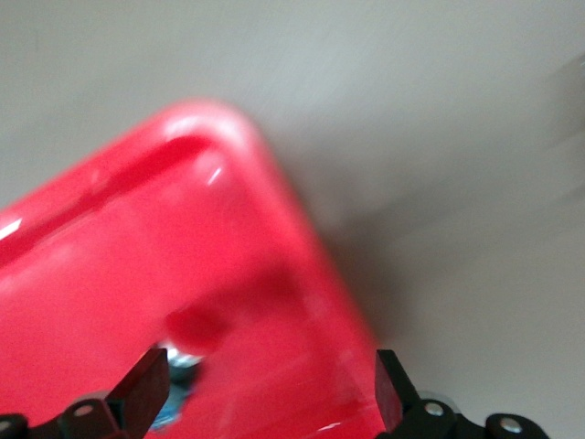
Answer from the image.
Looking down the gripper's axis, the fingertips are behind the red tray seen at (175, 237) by 6.0 cm.
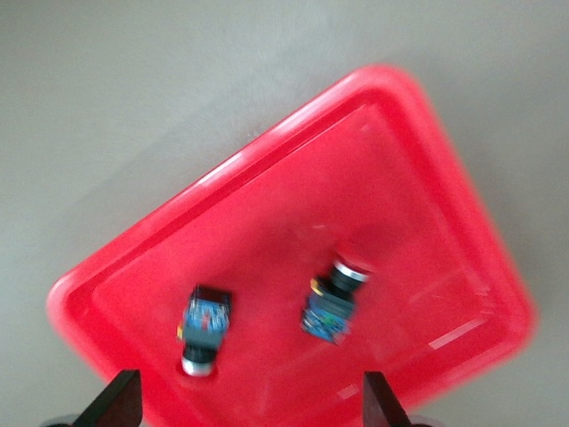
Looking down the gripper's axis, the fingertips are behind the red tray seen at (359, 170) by 14.2 cm.
